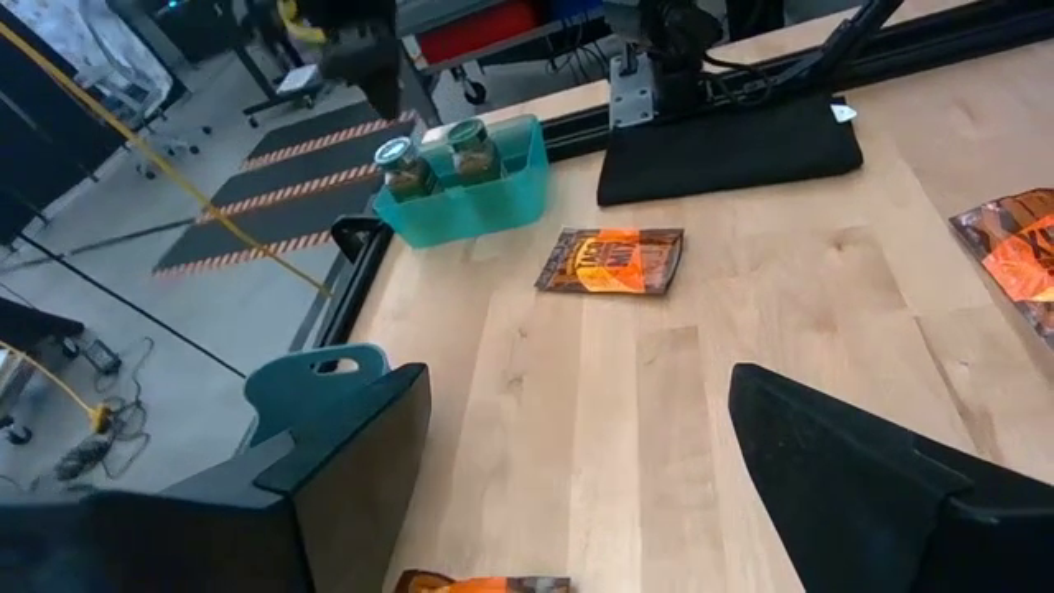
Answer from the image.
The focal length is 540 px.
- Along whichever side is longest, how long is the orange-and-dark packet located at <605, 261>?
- 4.9 inches
